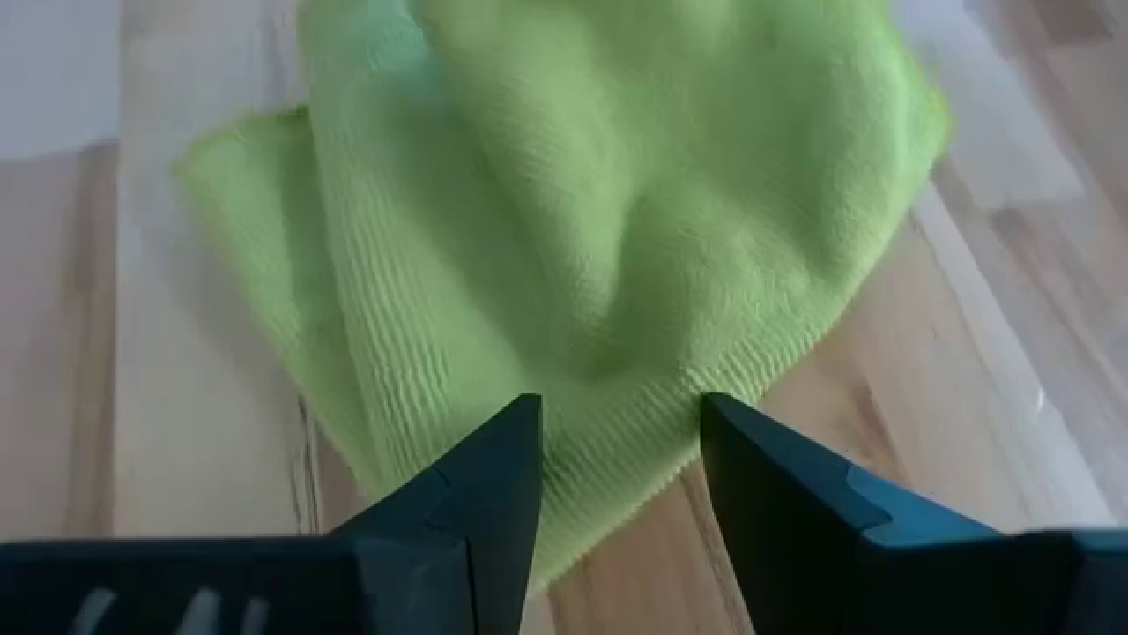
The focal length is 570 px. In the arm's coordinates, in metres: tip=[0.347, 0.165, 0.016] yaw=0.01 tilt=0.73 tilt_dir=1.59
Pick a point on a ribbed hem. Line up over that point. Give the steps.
Ribbed hem: at (614, 452)
Going straight down, the gripper lands at: (623, 421)
Gap right in the picture ≈ -0.002 m
Gap up in the picture ≈ -0.006 m
Picture right, in the arm's axes = (cos(yaw), sin(yaw)) = (cos(0.01), sin(0.01)) = (1.000, 0.010)
Picture up, in the arm's axes = (-sin(yaw), cos(yaw)) = (-0.010, 1.000)
Move = gap right × picture right + gap up × picture up = -0.002 × (1.000, 0.010) + (-0.006) × (-0.010, 1.000) = (-0.002, -0.006) m
Goal = tip + move = (0.347, 0.165) + (-0.002, -0.006) = (0.345, 0.159) m
Length of the move = √((-0.002)² + (-0.006)²) = 0.006 m
Lined up before moving (within 0.02 m)? 0.006 < 0.02, so yes
